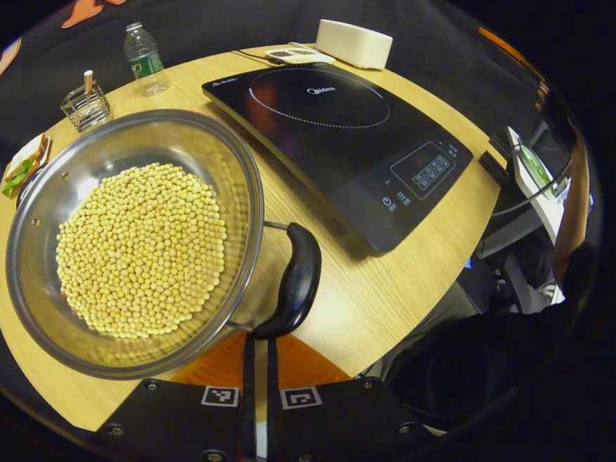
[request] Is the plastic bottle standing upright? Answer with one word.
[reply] Yes
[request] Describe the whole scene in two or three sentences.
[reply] A wide-angle view shows a light wooden table with a shiny metal pan full of small, round, yellowish beans on the left, its black handle near the gripper. A flat black induction cooktop sits to the right, with a white container behind it. A clear bottle with a green label and a small wire holder stand toward the back left.
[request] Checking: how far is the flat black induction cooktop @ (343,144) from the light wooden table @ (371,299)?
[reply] 17.1 centimeters.
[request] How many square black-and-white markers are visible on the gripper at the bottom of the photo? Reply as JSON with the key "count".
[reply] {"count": 2}
